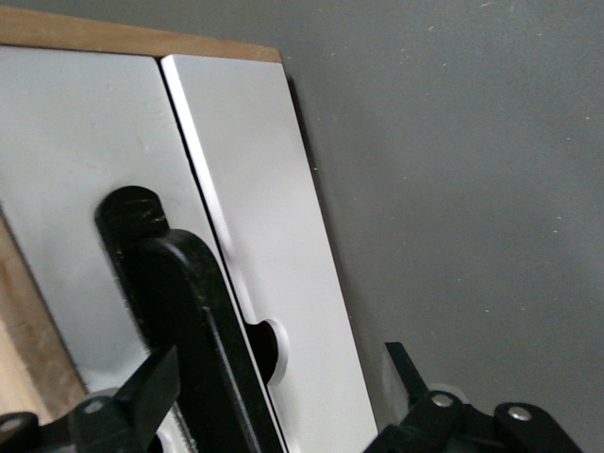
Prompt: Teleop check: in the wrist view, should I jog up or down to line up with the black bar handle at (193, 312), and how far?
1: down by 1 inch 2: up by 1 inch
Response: 2

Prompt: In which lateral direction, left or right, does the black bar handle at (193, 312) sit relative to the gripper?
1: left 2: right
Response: 1

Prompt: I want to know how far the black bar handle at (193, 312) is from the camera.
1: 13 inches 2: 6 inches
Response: 2

